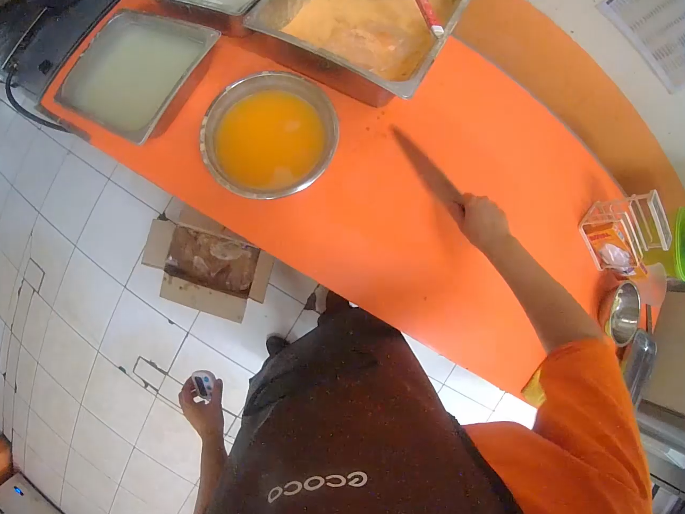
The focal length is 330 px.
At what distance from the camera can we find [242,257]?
4.108ft

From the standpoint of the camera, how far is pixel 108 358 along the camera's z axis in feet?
4.39

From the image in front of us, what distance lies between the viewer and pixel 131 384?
1357 millimetres

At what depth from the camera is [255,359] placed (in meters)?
1.43

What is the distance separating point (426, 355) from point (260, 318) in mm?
951

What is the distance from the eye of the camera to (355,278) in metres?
0.62

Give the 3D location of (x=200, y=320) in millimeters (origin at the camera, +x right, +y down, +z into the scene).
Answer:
(-653, 290, 1387)

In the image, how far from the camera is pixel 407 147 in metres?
0.62

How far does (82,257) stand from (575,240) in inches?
80.48

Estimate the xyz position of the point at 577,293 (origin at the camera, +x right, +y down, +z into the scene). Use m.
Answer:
(0.668, 0.094, 0.745)

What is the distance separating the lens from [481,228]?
50.8 cm

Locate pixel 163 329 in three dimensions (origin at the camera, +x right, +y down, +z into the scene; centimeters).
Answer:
(-84.7, 33.7, 135.7)

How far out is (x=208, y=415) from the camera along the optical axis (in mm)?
566

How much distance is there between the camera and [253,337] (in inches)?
55.40
